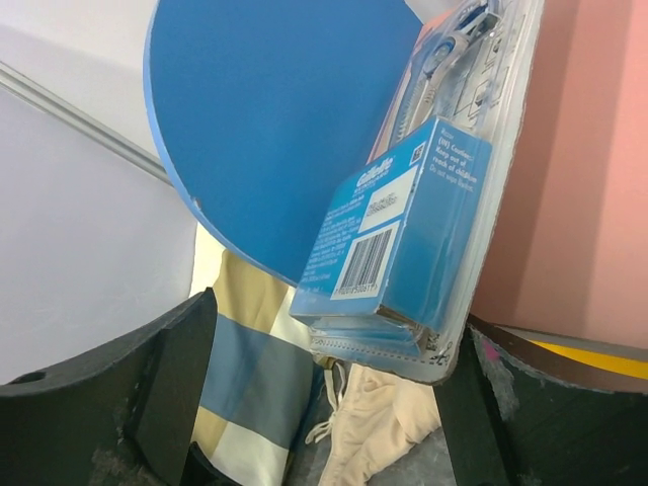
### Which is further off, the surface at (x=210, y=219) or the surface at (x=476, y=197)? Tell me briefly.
The surface at (x=210, y=219) is deeper.

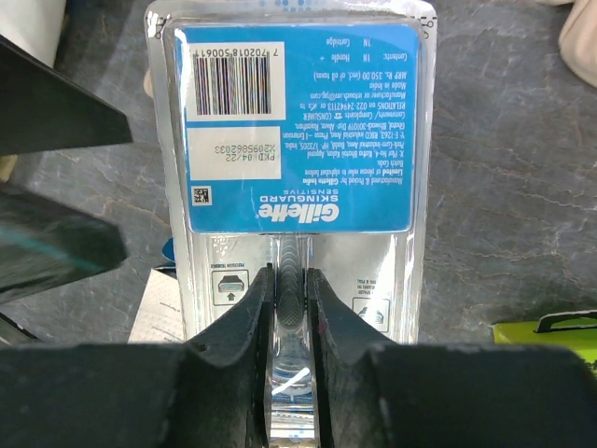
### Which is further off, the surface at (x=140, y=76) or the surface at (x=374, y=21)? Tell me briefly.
The surface at (x=140, y=76) is deeper.

